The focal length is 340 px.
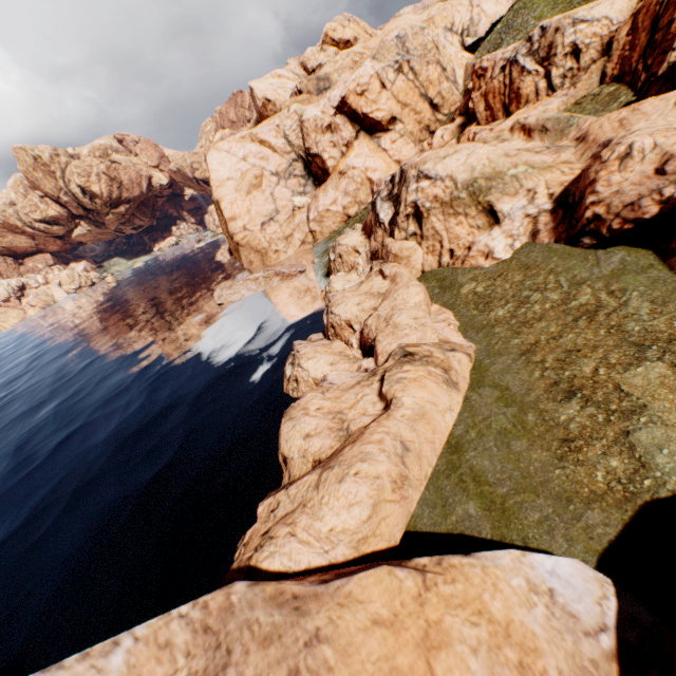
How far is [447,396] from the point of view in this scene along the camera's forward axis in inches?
563

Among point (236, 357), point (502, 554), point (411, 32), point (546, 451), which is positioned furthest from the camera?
point (411, 32)

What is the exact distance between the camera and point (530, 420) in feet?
41.9

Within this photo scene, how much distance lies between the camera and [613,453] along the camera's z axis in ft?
34.3

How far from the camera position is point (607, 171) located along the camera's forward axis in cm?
1633

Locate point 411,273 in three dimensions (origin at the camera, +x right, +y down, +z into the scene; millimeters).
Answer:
(5742, -5081, 26438)

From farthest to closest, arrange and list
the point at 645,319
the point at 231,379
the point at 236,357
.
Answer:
the point at 236,357, the point at 231,379, the point at 645,319

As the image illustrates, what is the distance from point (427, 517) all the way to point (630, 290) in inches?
503

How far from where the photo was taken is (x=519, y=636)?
714 cm

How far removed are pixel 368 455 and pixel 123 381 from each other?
35.3 metres

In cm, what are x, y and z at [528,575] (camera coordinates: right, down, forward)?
(463, 576, 820)

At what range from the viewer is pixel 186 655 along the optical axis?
6758mm

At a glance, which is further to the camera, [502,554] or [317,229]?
[317,229]

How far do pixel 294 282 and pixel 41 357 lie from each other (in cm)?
5028

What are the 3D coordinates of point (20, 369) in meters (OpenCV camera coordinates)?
(-54.26, 5.33, 57.78)

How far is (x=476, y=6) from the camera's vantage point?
63750mm

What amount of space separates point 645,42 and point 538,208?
2172 centimetres

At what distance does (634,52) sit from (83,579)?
175 ft

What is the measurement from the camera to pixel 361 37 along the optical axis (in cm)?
7175

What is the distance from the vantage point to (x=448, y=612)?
7176 millimetres

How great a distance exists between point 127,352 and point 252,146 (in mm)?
41755

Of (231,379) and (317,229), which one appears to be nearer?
(231,379)
